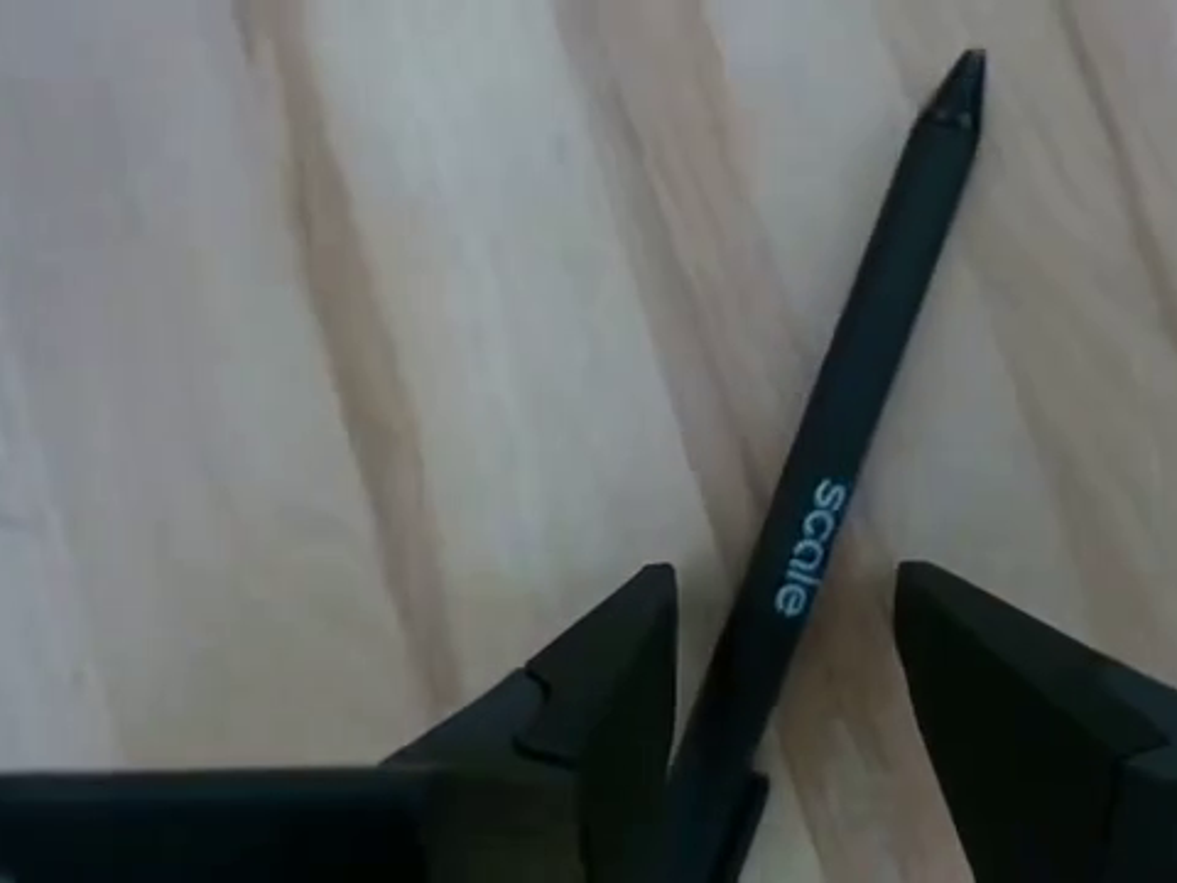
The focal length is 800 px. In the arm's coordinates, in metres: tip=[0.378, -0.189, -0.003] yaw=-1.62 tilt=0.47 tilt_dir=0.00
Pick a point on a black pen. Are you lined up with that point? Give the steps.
Black pen: at (714, 783)
Spot straight below the gripper: (781, 587)
Offset right in the image ~ -0.010 m
Offset up in the image ~ -0.028 m
Image right, in the arm's axes = (cos(yaw), sin(yaw)) = (cos(-1.62), sin(-1.62)) = (-0.049, -0.999)
Image up, in the arm's axes = (-sin(yaw), cos(yaw)) = (0.999, -0.049)
Move = offset right * image right + offset up * image up = -0.010 * (-0.049, -0.999) + (-0.028) * (0.999, -0.049) = (-0.027, 0.011) m
Goal = tip + move = (0.378, -0.189) + (-0.027, 0.011) = (0.351, -0.178) m
Distance to move = sqrt((-0.027)**2 + 0.011**2) = 0.029 m
Lined up (within 0.02 m)? 0.029 >= 0.02, so no
